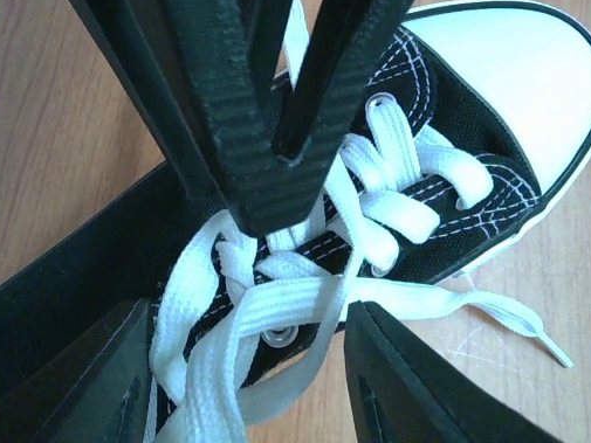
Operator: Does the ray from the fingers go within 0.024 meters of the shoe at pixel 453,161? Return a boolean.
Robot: False
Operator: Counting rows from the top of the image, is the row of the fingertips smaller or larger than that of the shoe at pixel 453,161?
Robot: Larger
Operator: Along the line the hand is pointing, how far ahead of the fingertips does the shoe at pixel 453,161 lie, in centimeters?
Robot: 4.1
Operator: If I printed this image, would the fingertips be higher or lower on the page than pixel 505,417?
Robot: Higher
